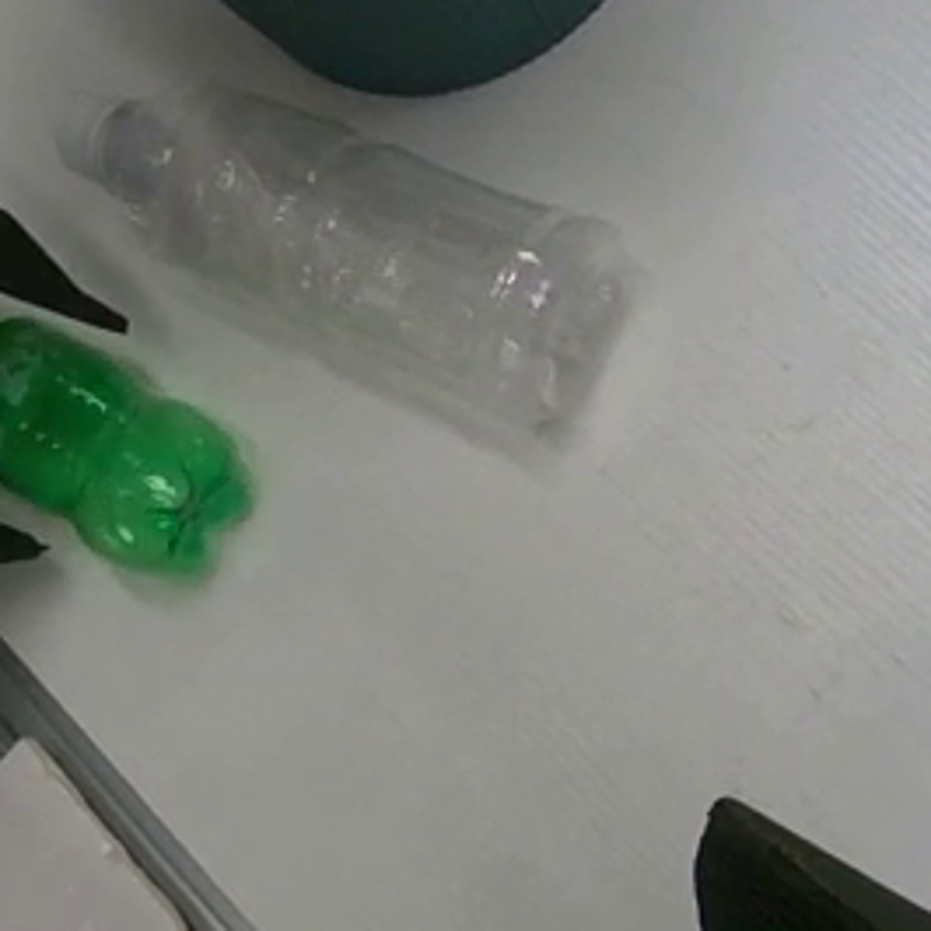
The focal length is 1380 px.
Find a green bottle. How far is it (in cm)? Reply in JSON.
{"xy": [68, 425], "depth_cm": 50.3}
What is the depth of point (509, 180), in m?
0.47
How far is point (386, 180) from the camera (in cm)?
48.1
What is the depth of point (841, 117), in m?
0.42
